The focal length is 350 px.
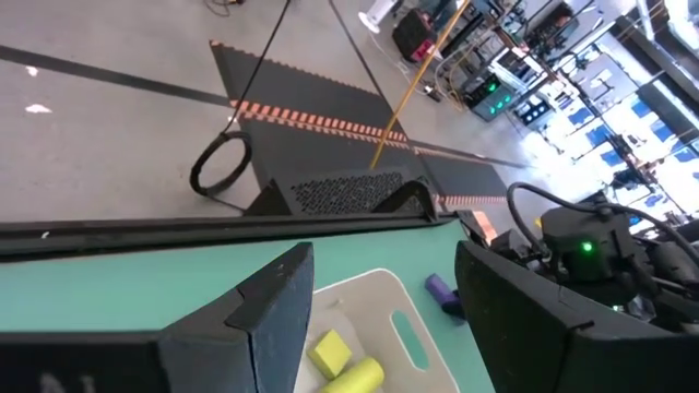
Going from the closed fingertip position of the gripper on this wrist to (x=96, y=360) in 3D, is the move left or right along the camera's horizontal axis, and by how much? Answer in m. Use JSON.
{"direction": "left", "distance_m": 0.036}

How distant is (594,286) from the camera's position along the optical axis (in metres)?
0.354

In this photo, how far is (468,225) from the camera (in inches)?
24.61

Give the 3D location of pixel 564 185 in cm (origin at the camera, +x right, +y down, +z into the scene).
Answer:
(275.8, -19.4, 457.8)

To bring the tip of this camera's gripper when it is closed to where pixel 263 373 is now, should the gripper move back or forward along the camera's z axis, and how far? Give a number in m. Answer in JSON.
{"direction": "back", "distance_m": 0.046}

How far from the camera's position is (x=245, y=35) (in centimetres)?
214.8

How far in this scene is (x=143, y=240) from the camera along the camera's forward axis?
0.894 ft

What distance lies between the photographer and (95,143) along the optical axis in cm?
118.9

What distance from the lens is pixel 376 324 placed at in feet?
1.137

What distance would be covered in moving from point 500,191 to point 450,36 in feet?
6.316

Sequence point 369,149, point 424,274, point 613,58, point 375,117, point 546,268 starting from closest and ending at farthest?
point 546,268
point 424,274
point 369,149
point 375,117
point 613,58

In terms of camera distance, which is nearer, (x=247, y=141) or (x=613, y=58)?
(x=247, y=141)

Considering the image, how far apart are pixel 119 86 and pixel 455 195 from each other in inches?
87.91

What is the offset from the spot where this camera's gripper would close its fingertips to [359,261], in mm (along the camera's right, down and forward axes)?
(-1, 55, 318)

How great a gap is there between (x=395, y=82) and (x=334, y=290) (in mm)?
3226

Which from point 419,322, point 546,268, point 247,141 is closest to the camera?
point 419,322

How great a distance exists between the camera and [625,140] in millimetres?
4102

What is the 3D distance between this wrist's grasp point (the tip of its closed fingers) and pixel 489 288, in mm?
34

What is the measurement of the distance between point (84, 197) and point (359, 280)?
113.0 centimetres

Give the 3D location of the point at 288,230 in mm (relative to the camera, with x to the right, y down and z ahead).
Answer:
(-66, 32, 367)

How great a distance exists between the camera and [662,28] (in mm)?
3785

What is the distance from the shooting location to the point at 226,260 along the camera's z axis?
1.051 ft

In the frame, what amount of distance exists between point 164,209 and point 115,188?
16.0cm

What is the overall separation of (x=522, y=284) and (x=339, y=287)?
0.234 m

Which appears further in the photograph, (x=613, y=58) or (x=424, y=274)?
(x=613, y=58)

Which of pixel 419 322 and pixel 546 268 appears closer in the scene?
pixel 419 322

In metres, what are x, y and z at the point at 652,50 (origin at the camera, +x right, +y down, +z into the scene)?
(3.306, -1.644, 3.856)
